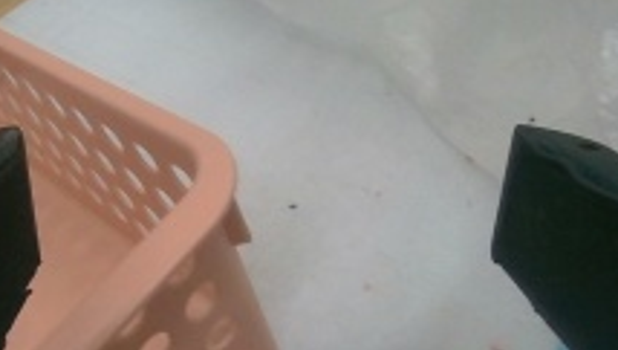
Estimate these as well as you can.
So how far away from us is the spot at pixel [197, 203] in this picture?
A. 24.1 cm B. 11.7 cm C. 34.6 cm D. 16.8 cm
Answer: B
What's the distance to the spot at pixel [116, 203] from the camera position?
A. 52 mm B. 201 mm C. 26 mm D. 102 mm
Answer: B
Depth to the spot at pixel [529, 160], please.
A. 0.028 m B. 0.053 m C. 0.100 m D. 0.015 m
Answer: C
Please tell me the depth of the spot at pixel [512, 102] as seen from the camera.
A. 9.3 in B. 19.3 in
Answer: A
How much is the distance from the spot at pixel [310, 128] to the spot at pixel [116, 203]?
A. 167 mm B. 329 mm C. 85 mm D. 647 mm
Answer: C
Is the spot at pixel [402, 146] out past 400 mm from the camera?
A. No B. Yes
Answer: A
